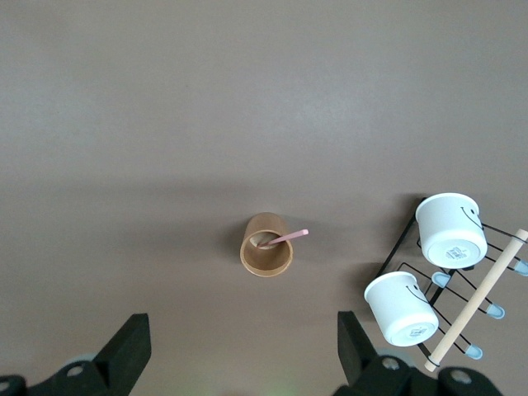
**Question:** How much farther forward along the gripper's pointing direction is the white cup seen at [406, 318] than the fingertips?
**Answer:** 29.6 cm

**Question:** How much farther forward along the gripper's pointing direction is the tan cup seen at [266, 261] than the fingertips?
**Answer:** 38.2 cm

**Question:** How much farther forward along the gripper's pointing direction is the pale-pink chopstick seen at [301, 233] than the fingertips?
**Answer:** 30.8 cm

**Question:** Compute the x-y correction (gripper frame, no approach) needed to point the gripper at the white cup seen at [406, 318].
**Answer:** right 22.5 cm / down 15.5 cm

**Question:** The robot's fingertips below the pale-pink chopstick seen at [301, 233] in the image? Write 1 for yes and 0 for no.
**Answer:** 1

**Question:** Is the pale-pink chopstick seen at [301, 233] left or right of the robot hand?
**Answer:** right

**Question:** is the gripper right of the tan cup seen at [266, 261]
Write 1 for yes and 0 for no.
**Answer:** 0

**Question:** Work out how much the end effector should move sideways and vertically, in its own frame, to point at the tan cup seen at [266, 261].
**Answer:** right 1.6 cm / down 9.3 cm

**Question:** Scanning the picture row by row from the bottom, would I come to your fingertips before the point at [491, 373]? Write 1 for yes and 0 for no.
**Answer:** 0

